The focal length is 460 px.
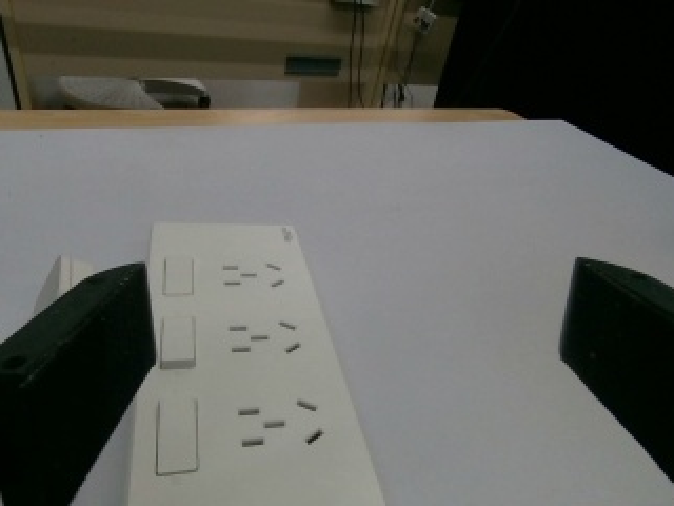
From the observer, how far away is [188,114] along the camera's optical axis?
0.498m

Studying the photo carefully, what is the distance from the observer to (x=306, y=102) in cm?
177.8

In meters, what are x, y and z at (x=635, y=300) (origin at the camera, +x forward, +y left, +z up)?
(0.079, -0.050, -0.008)

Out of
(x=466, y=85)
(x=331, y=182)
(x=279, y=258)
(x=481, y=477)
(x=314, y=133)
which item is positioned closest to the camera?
(x=481, y=477)

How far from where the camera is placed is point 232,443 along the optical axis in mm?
162

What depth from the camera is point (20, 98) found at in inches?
47.68

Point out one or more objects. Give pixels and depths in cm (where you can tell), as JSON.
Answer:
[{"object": "power strip", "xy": [243, 370], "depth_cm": 19.0}, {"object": "plug", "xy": [62, 281]}]

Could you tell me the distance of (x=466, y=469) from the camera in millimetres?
203

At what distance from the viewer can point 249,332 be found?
0.208 meters

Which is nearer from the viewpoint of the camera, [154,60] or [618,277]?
[618,277]

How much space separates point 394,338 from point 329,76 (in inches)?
59.90

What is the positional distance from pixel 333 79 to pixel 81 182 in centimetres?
144.7

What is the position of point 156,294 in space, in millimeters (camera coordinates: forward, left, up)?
(214, 87, -20)

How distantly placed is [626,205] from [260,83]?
152.0 cm

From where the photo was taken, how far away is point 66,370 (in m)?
0.066

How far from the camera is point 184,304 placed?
213 mm

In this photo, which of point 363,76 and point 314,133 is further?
point 363,76

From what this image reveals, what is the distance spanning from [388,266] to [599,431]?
0.148 metres
